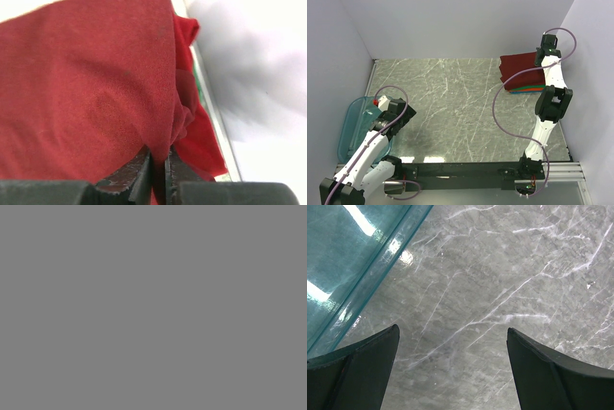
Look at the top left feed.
Prompt: Is the maroon t-shirt at (x=91, y=86) right of the gripper or left of it?
Response: left

Prompt: How far forward, along the gripper's axis, is the maroon t-shirt at (x=91, y=86) from the tips of the jaws? I need it in cm.
Response: 2.8

